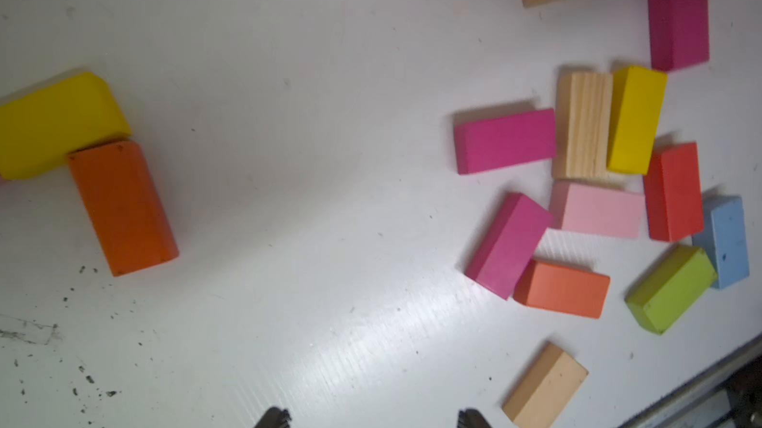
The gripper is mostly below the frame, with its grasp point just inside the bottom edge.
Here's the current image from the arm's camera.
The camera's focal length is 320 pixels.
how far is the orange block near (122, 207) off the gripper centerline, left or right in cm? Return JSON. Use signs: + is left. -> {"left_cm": 12.7}
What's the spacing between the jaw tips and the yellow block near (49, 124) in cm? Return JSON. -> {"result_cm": 19.4}
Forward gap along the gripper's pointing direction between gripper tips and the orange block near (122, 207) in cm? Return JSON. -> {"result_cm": 9.0}
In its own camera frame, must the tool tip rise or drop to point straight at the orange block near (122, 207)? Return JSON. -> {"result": "up"}
